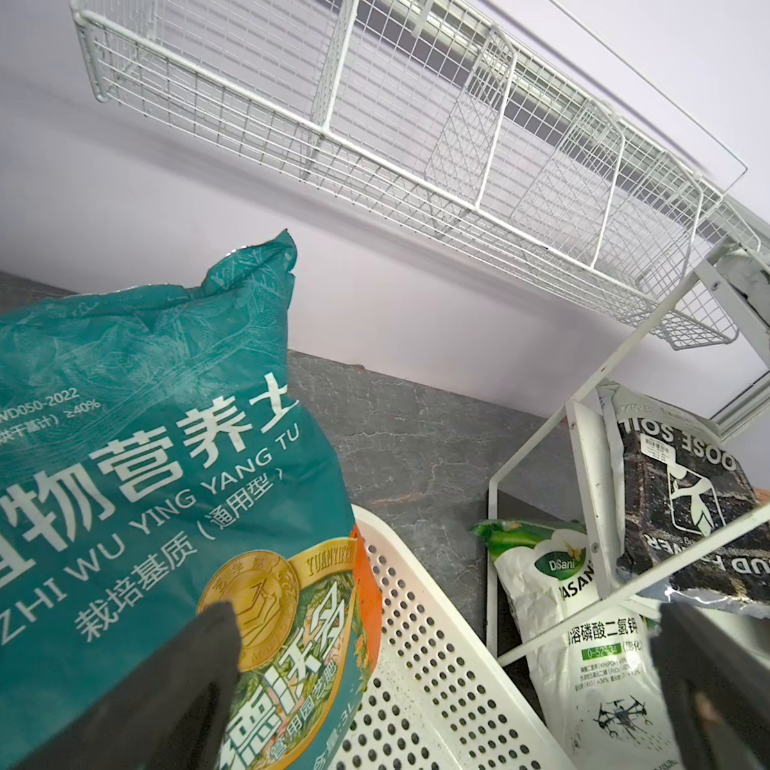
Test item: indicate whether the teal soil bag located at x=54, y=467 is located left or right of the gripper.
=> Should be left.
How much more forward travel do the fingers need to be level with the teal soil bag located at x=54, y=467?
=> 8.0 centimetres more.
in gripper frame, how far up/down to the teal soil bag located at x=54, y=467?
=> Move the gripper 2.1 centimetres down.
